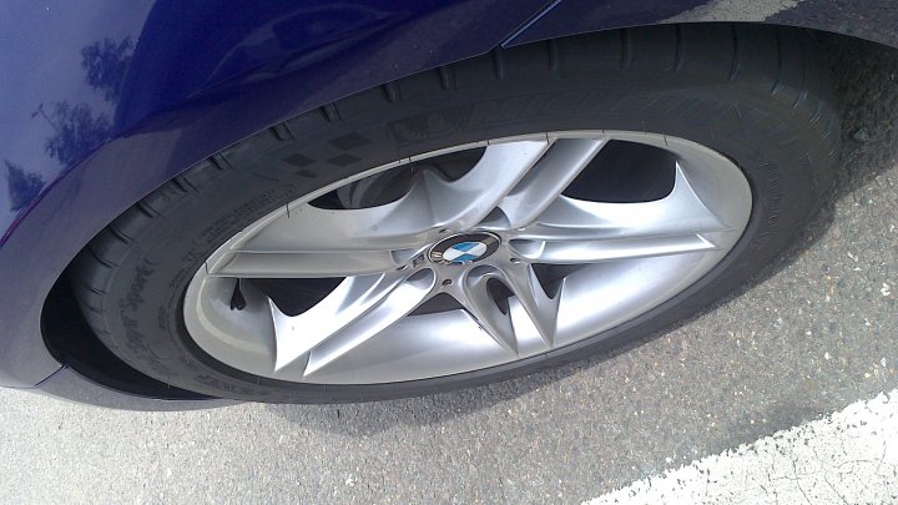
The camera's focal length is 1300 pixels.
| the wheel center cap camera range (metres) | 1.105 |
| point (253,41) ↔ the black tire at pixel (470,106) distance (metres) | 0.158 |
| the black tire camera depth (metres) | 0.894 |
| sensor-to-silver alloy wheel at pixel (468,261) distance (metres) | 1.133 |
| est. distance the car wheel at pixel (470,218) to point (755,95) (metres) | 0.249 |
| nearer the camera, the car wheel at pixel (470,218) or point (535,96) | point (535,96) |
| point (131,79) vs the wheel well at pixel (129,380) nearer | point (131,79) |
| real distance the wheel well at pixel (129,380) to the silver alloy wheel at pixel (468,261) (metres) | 0.332 |
